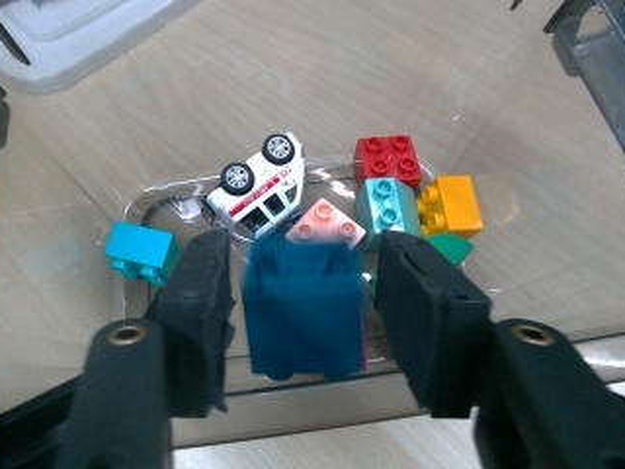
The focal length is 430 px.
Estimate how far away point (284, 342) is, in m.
0.094
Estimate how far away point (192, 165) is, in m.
0.274
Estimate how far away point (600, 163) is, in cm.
27.2
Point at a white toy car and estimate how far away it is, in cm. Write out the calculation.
Pixel: (252, 200)
Opposite edges: (219, 218), (303, 161)
Size in pixels = sqrt((303 - 219)**2 + (218 - 161)**2) = 102 px
Actual size ~ 5.4 cm
Depth = focal length * actual size / size in pixels = 430 * 5.4 / 102 = 22.8 cm
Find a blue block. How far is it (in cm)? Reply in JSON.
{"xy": [141, 249], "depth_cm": 21.5}
